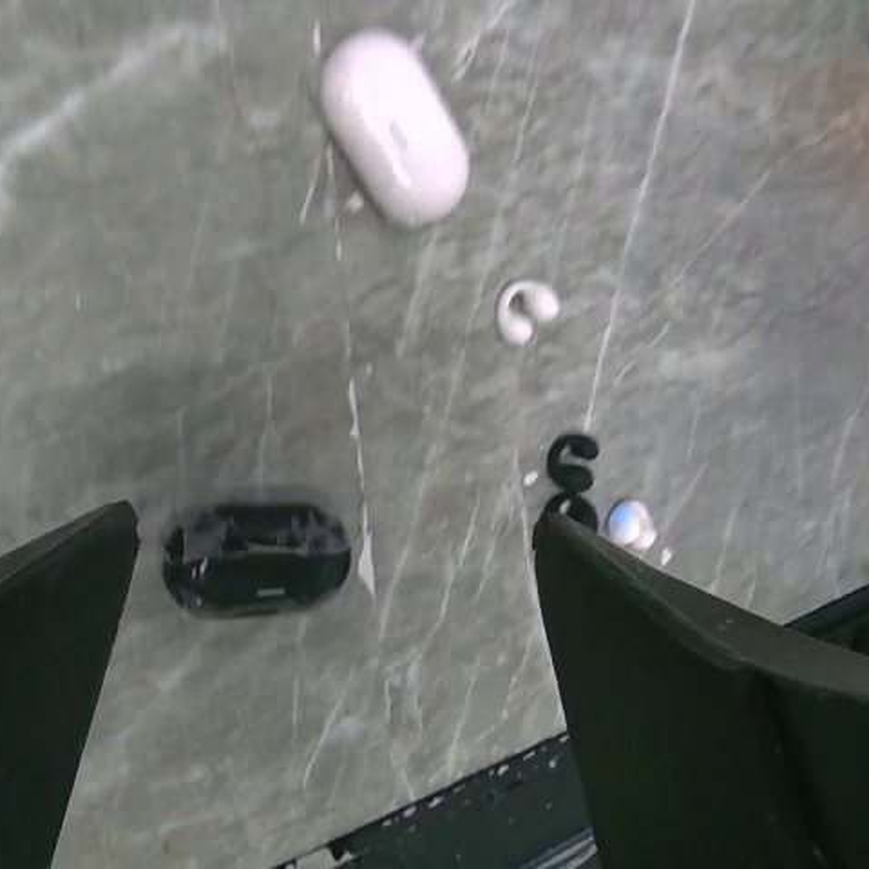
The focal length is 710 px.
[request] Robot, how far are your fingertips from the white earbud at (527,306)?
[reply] 17.9 cm
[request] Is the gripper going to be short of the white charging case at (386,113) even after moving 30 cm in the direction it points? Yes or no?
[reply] no
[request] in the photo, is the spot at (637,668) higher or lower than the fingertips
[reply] lower
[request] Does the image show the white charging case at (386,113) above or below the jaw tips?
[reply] above
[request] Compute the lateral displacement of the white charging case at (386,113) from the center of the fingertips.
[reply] right 1.2 cm
